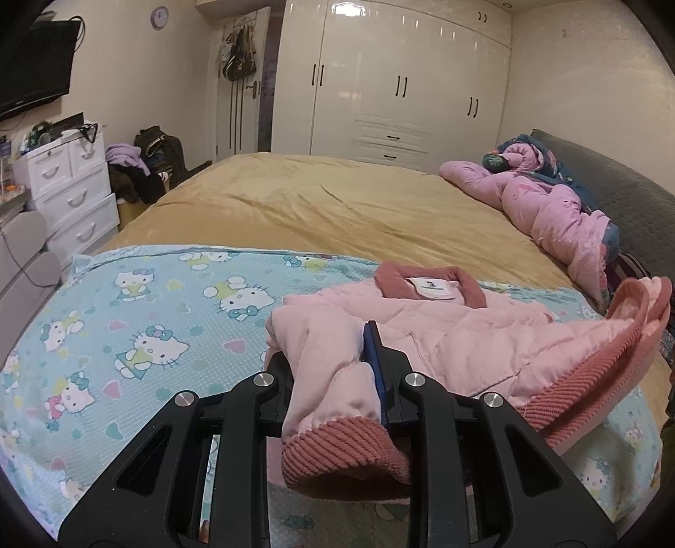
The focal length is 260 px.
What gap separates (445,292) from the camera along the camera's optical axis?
486mm

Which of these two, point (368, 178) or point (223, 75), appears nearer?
point (368, 178)

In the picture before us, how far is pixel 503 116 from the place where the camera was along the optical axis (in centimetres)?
205.7

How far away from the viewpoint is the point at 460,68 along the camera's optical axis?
181.5 cm

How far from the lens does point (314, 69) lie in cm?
189.4

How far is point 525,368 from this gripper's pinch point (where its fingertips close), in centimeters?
15.6

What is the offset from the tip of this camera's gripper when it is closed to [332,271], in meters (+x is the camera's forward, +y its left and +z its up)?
(0.398, 0.009, 0.029)

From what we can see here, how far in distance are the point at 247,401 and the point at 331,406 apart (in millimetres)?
25

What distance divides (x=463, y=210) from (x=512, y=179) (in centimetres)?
40.1

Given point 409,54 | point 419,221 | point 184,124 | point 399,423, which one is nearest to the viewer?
point 399,423

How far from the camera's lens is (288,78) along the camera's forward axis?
1.93m

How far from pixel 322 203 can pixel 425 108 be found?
2.07 meters

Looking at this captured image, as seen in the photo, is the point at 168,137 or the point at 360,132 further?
the point at 360,132

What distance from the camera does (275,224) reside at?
0.68 metres

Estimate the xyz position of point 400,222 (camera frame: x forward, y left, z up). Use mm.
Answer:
(801, -203, 147)

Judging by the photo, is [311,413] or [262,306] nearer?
[311,413]

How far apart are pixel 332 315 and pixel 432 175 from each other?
1712 mm

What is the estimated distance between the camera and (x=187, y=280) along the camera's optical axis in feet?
1.47

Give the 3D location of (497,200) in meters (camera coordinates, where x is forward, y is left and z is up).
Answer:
(1.167, -0.856, 0.364)

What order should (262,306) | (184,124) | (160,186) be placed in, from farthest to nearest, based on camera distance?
(184,124), (160,186), (262,306)

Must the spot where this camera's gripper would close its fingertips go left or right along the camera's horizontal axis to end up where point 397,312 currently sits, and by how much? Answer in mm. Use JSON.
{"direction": "right", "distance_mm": 85}

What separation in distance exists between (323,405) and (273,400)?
0.057ft

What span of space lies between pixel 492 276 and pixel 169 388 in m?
0.72

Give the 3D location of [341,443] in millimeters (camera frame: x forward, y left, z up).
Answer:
(54, -1, -44)

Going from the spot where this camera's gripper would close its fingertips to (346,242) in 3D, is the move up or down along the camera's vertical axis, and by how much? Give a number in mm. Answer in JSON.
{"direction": "up", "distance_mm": 101}

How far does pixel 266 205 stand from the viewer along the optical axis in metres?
0.78

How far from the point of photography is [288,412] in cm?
6.6
